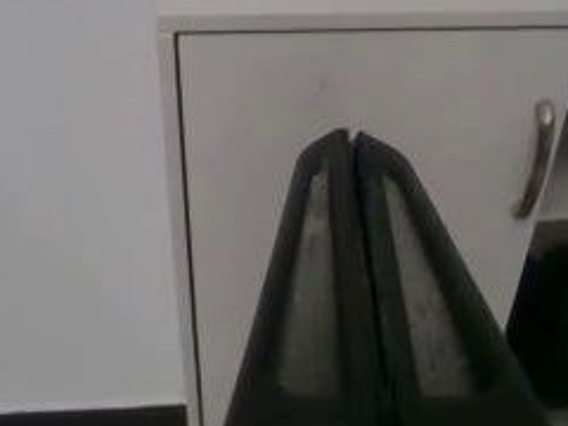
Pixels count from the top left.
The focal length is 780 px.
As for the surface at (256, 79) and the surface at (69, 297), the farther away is the surface at (69, 297).
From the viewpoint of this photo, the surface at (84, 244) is 90.4 centimeters away.
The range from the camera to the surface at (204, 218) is 50.8 centimeters.
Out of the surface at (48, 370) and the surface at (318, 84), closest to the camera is the surface at (318, 84).
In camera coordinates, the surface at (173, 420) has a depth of 110.4 centimeters.
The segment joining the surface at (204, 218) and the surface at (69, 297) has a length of 50.3 centimeters.
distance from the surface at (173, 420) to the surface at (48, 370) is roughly 19.0 centimeters
